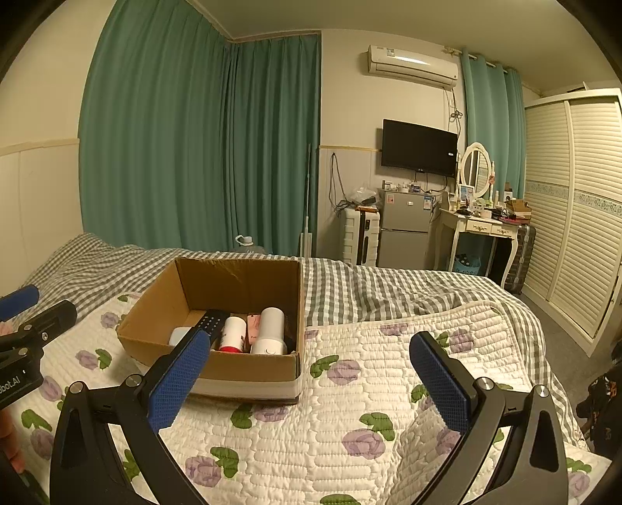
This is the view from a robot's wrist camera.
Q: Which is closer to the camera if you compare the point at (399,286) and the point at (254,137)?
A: That's the point at (399,286).
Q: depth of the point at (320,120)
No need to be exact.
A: 1.9 metres, roughly.
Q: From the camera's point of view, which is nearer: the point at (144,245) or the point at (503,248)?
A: It looks like the point at (144,245) is nearer.
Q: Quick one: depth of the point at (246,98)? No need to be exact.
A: That's 1.9 metres.
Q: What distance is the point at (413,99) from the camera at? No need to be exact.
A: Maybe 1.7 metres.
